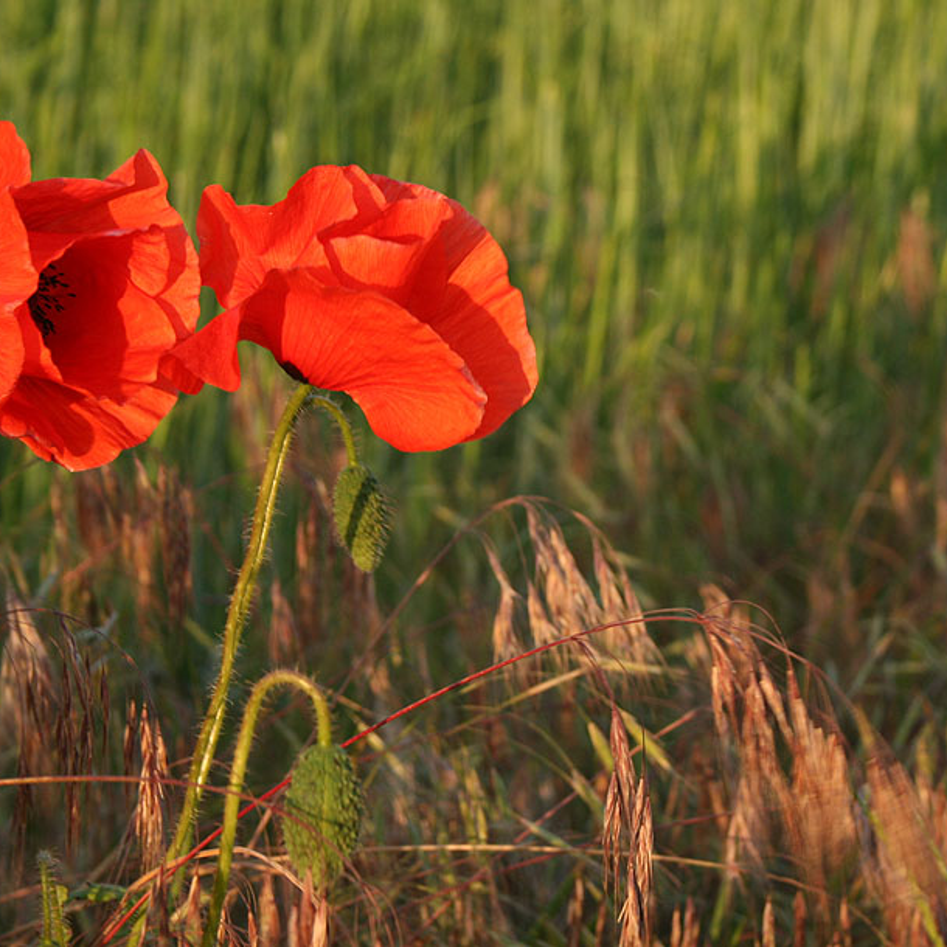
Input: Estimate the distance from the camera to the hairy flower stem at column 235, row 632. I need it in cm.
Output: Approx. 37.5 centimetres.
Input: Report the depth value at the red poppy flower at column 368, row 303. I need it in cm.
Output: Approx. 35.9 centimetres.
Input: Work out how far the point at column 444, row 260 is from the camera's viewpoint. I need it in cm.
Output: Approx. 38.4 centimetres.
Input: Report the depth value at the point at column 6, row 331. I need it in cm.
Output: Approx. 36.7 centimetres.
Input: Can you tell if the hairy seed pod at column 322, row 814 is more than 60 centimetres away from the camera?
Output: No.
